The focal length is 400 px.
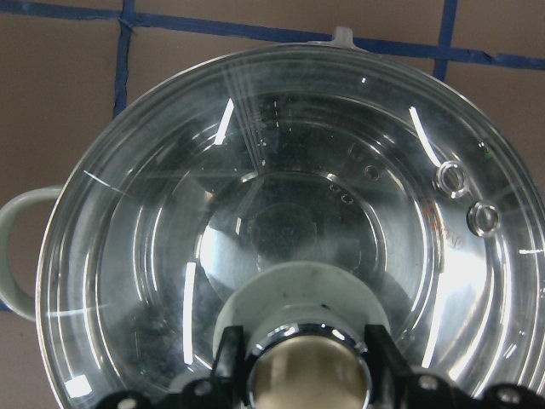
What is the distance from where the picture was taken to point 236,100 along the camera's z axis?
0.183 metres

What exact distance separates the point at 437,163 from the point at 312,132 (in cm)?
6.4

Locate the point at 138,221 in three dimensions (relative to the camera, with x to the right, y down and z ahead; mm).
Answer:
(-71, 9, 206)

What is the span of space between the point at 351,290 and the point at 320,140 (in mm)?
92

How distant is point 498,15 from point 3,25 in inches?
14.78

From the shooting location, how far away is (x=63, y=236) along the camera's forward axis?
0.179m

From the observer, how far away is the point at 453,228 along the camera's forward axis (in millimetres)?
203

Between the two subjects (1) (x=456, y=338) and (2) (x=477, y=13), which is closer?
(1) (x=456, y=338)

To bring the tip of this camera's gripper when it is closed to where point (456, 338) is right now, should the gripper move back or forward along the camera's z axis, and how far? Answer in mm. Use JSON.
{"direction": "forward", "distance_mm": 48}

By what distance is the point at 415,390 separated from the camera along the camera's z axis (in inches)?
4.24

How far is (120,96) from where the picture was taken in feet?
1.003

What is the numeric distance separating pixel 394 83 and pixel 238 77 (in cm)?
6.8

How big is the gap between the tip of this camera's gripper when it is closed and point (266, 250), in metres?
0.110

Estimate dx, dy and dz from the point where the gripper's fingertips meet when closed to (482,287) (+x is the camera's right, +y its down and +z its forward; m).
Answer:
(0.091, -0.016, 0.036)

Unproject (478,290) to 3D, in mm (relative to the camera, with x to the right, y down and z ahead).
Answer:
(102, 43, 198)

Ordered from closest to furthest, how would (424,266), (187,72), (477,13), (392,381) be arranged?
(392,381) → (187,72) → (424,266) → (477,13)

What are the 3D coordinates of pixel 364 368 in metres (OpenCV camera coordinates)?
(0.029, 0.053, 0.128)

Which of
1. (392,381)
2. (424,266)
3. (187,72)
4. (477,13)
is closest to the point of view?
(392,381)

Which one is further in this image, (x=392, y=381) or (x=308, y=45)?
(x=308, y=45)

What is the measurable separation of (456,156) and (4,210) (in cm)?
21.8

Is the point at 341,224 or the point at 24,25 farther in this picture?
the point at 24,25

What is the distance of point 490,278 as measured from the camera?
0.193 metres

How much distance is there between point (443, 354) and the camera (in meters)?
0.214

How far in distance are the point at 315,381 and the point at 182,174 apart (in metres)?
0.128

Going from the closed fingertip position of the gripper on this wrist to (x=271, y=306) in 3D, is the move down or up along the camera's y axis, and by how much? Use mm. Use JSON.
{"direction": "up", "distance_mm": 21}

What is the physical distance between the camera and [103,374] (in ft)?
0.649

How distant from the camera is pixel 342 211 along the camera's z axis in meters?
0.240
